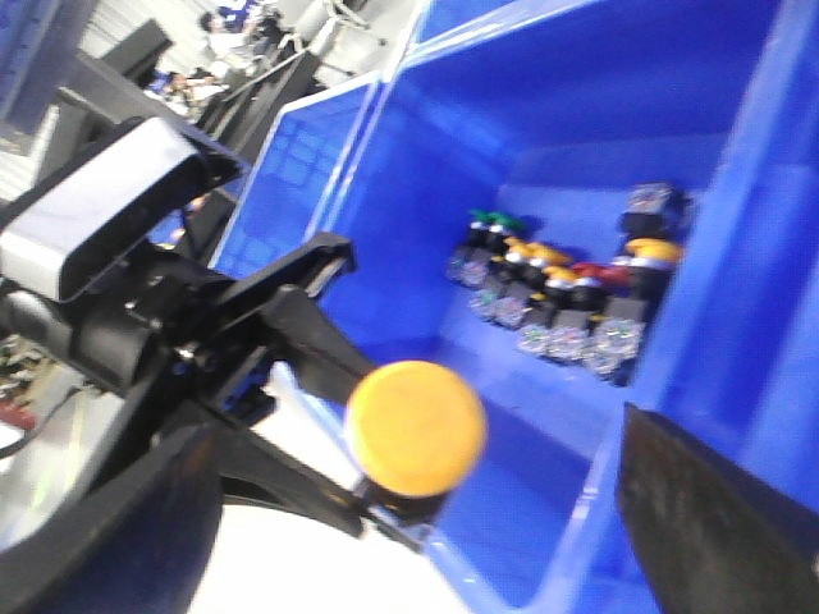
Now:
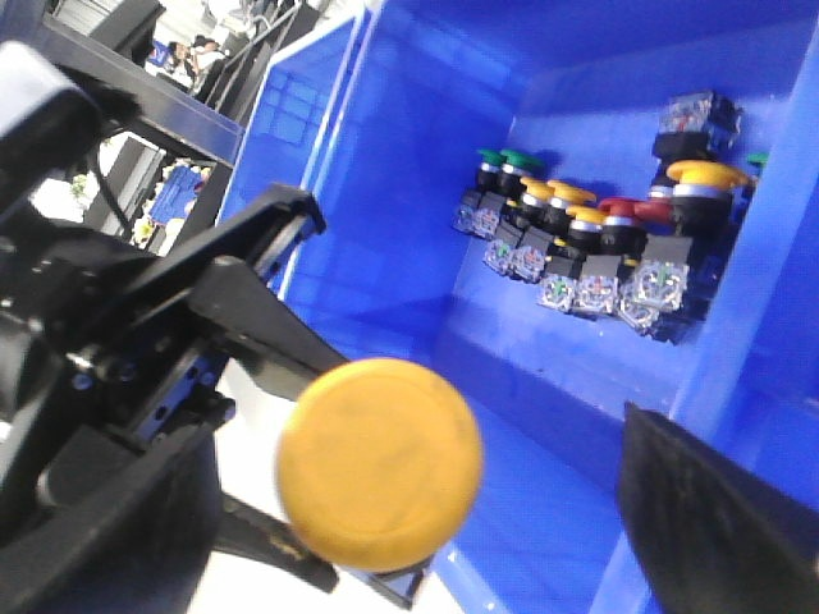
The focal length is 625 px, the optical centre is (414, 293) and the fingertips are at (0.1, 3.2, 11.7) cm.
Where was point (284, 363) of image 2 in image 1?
[329, 368]
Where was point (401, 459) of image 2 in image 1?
[432, 426]
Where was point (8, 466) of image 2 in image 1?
[124, 426]
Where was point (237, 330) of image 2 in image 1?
[297, 340]
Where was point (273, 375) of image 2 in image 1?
[314, 378]
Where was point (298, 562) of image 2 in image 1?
[342, 507]
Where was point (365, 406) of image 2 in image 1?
[409, 389]
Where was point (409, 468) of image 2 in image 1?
[437, 431]
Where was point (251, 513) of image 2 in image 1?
[308, 471]
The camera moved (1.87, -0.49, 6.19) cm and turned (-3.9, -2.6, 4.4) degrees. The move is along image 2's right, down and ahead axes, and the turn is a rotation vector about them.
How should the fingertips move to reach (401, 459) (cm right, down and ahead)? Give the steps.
In image 1: (432, 426)
Lens distortion: small
Corrected for the turn = (432, 426) rotated by (3.9, 2.6, -4.4) degrees = (468, 380)
Shift in y = 380 - 459 = -79 px
Pixels from centre = 380 - 293 = 87 px
Depth = (focal length × move down - pixels from centre × move ahead) / shift = (625 × (-0.49) - 87 × 6.19) / (-79) = (-306.25 - 538.53) / (-79) = -844.78 / (-79) = 10.7 cm
Right of the camera = (x - centre x) × depth / focal length = (401 - 414) × 10.7 / 625 = -0.2 cm
Down from the camera = (y - centre y) × depth / focal length = (459 - 293) × 10.7 / 625 = 2.8 cm
Offset = (right, down, depth) - fingertips = (-0.2, 2.8, 10.7) - (0.1, 3.2, 11.7) = (-0.3, -0.4, -1.0) cm
Between the fingers? yes
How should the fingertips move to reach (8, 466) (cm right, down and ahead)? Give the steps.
In image 1: (124, 426)
Lens distortion: small
Corrected for the turn = (124, 426) rotated by (3.9, 2.6, -4.4) degrees = (170, 400)
Shift in x = 170 - 8 = 162 px
Pixels from centre = 170 - 414 = -244 px
Depth = (focal length × move right - pixels from centre × move ahead) / shift = (625 × 1.87 - (-244) × 6.19) / 162 = (1168.75 - (-1510.36)) / 162 = 2679.11 / 162 = 16.5 cm
Right of the camera = (x - centre x) × depth / focal length = (8 - 414) × 16.5 / 625 = -10.7 cm
Down from the camera = (y - centre y) × depth / focal length = (466 - 293) × 16.5 / 625 = 4.6 cm
Offset = (right, down, depth) - fingertips = (-10.7, 4.6, 16.5) - (0.1, 3.2, 11.7) = (-10.8, 1.4, 4.8) cm
Between the fingers? no
